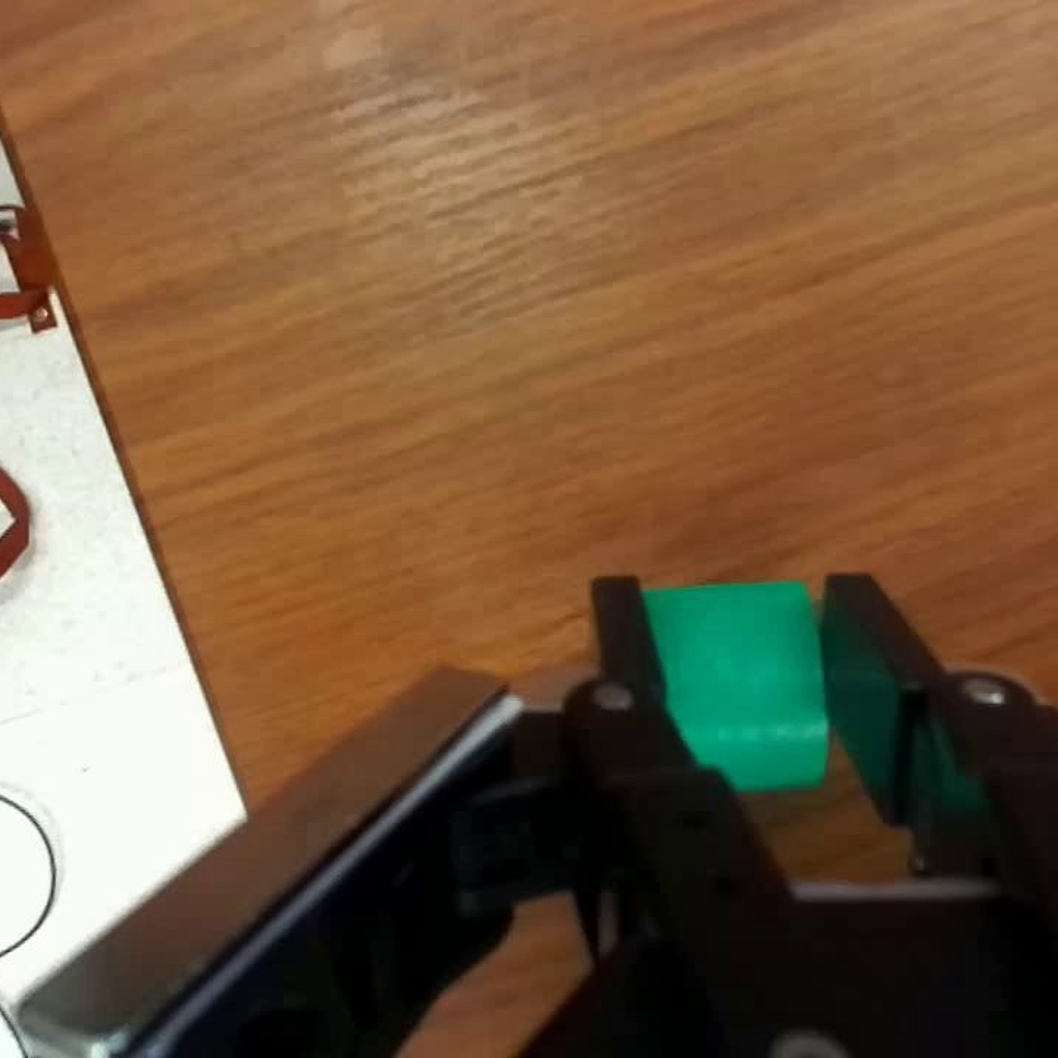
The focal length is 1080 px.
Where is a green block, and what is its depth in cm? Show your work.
Pixel: (732, 629)
Opposite edges: (728, 585), (748, 790)
Span in pixels = sqrt((748 - 728)**2 + (790 - 585)**2) = 206 px
Actual span ~ 3.2 cm
Depth = focal length * actual span / span in pixels = 1080 * 3.2 / 206 = 16.8 cm
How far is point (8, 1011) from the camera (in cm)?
102.8
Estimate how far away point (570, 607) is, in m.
0.197
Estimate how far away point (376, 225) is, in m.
0.195
